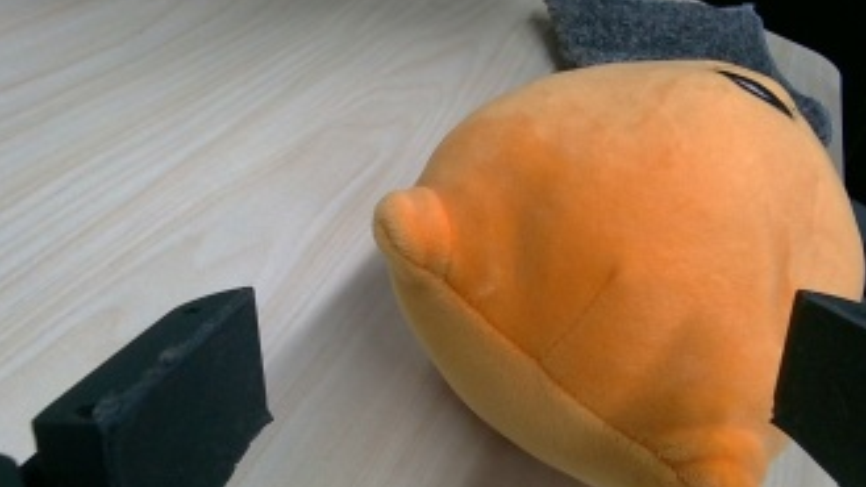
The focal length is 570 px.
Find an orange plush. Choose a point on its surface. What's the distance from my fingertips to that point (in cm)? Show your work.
Where the fingertips would meet: at (517, 312), depth ≈ 11.4 cm
Orange plush: at (622, 261), depth ≈ 12.2 cm
Ahead = object depth - fingertip depth = 12.2 - 11.4 = 0.8 cm
Right of the fingertips ≈ 2.3 cm
Down from the fingertips ≈ -1.0 cm
Distance = √(ahead² + right² + down²) = √(0.8² + 2.3² + (-1.0)²) = 2.6 cm
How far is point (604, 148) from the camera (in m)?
0.13
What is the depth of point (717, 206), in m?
0.13
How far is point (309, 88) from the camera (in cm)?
28.1
